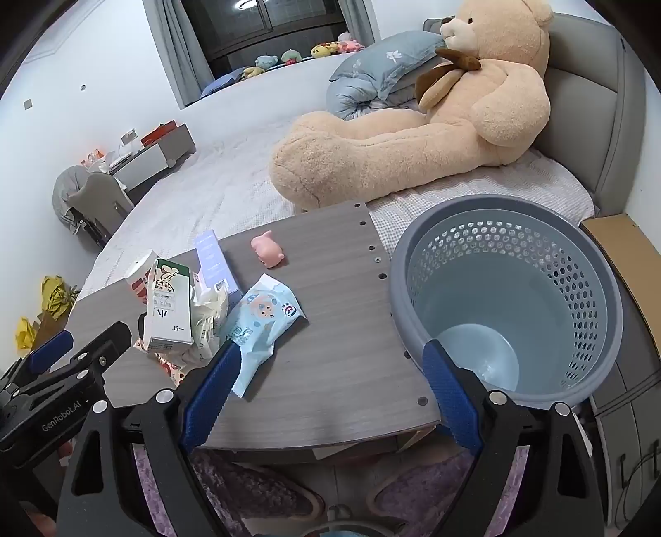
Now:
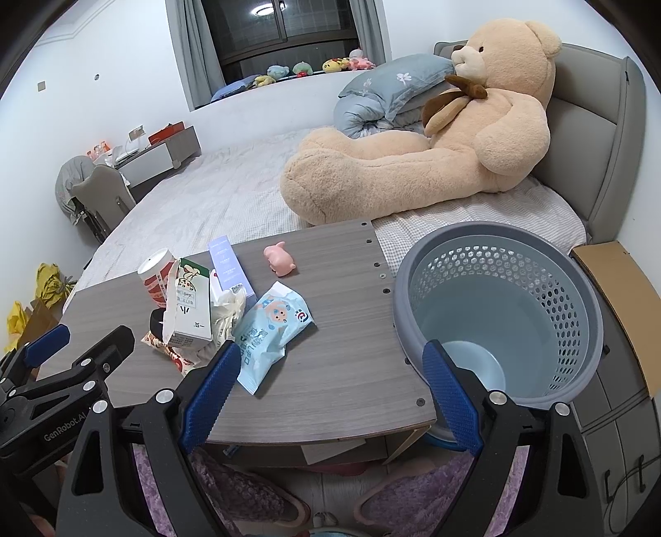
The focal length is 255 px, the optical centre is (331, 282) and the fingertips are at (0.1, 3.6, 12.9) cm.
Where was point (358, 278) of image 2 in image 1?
[352, 264]
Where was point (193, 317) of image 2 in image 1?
[171, 320]
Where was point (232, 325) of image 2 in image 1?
[214, 325]
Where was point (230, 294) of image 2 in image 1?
[212, 292]
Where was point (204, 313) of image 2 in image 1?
[183, 314]
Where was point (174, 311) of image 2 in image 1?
[151, 316]
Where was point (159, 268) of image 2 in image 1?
[144, 271]
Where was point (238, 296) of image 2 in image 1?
[220, 293]
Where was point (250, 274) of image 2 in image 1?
[236, 269]
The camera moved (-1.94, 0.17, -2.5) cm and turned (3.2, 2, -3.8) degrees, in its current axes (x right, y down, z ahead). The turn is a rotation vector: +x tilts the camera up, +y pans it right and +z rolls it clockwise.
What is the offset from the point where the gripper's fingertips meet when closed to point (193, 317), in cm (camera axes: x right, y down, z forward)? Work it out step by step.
Same point in image 1: (171, 320)
Lens distortion: too large to triangulate
Depth by eye ~ 19.1 cm
Right of the camera ~ -11.7 cm
Down from the camera ~ 3.0 cm
From the fingertips = (right, down, depth) - fingertips = (-11.7, 3.0, 19.1) - (0.1, 3.6, 12.9) = (-11.8, -0.6, 6.2) cm
Would the fingertips close on that exact spot? no
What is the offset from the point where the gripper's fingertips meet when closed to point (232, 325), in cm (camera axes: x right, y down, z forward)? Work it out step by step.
Same point in image 1: (214, 325)
Lens distortion: too large to triangulate
Depth by eye ~ 22.1 cm
Right of the camera ~ -9.2 cm
Down from the camera ~ 4.0 cm
From the fingertips = (right, down, depth) - fingertips = (-9.2, 4.0, 22.1) - (0.1, 3.6, 12.9) = (-9.3, 0.4, 9.2) cm
Would the fingertips close on that exact spot? no
